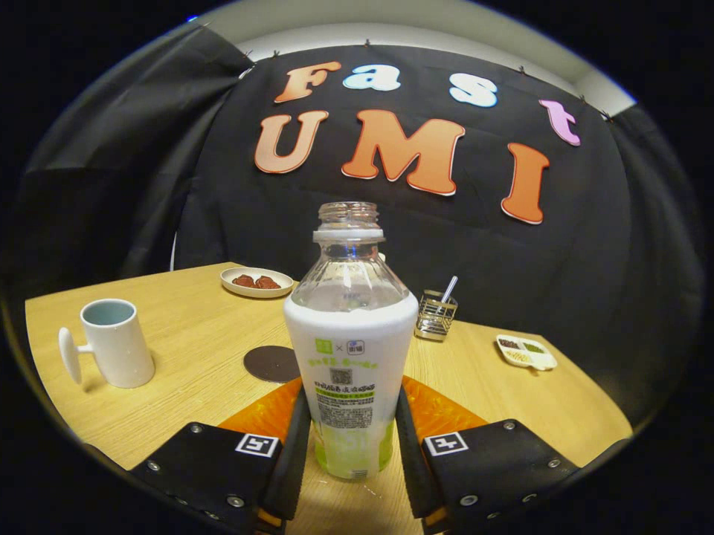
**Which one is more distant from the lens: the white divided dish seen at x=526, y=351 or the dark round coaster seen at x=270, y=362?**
the white divided dish

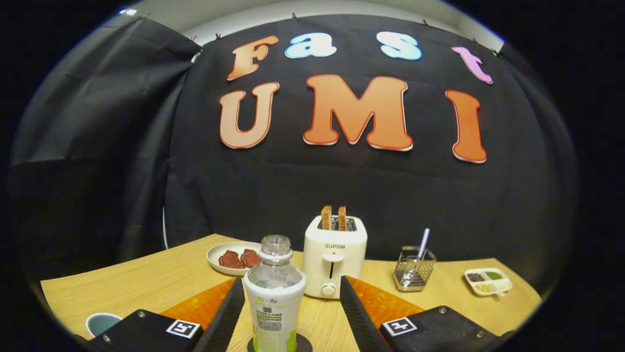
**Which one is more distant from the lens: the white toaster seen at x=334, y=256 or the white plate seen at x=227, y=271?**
the white plate

